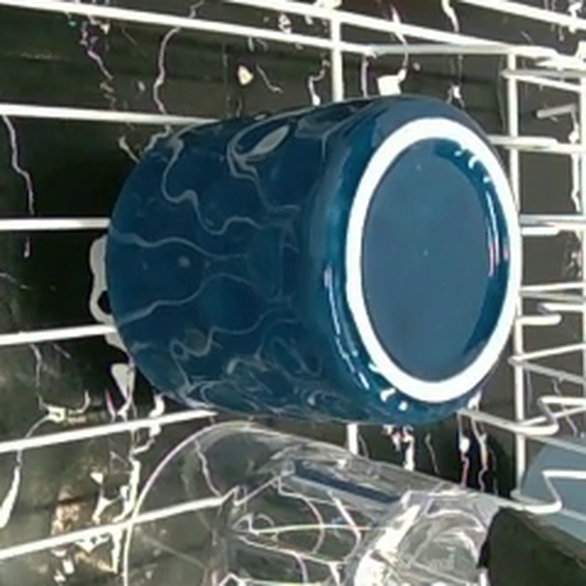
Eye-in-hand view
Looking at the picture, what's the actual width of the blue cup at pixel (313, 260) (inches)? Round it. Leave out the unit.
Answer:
3
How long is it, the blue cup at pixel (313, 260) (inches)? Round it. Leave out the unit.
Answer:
4
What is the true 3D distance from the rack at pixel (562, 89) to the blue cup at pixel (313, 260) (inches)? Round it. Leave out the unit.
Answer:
12
